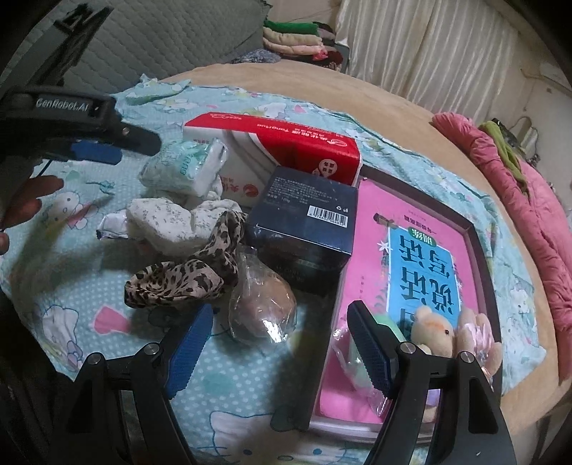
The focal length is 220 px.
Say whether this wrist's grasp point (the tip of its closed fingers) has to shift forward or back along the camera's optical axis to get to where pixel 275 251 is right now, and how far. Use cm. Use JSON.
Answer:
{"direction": "forward", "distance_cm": 2.3}

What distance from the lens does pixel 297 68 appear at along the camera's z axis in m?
0.939

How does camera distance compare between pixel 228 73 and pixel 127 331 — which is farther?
pixel 228 73

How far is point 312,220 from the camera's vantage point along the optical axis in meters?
0.148

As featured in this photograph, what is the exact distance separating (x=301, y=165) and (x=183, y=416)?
0.221 meters

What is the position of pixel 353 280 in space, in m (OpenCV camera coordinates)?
(0.064, 0.033, 0.191)

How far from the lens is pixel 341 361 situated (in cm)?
12.3

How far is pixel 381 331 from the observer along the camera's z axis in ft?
0.278

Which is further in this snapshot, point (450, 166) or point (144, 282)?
point (450, 166)

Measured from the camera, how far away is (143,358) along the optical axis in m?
0.064

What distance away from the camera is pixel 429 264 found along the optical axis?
0.221 metres

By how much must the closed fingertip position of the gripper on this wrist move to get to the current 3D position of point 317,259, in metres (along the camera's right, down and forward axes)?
(0.023, -0.027, 0.017)

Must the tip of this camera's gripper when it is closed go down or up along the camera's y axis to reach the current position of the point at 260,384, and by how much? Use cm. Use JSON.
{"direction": "down", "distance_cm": 6.0}

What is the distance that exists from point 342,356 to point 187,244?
0.122 metres

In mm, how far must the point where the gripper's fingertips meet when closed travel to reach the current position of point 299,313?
52

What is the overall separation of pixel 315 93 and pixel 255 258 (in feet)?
2.227

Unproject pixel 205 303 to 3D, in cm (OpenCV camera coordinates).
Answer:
(-4.0, 3.0, 10.6)

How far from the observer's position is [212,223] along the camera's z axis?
144 millimetres

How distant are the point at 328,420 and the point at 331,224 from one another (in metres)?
0.136

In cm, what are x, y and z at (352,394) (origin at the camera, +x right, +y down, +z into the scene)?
(5.1, 10.8, 12.7)

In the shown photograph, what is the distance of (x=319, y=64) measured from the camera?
4.317 ft

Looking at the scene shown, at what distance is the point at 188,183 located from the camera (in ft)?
0.493

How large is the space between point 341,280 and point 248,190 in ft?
0.414

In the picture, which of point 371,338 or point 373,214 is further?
point 373,214

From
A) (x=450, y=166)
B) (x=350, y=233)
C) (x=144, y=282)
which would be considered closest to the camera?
(x=144, y=282)

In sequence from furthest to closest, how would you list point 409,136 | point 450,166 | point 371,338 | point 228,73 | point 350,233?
point 228,73, point 409,136, point 450,166, point 350,233, point 371,338

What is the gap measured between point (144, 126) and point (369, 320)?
44.5 cm
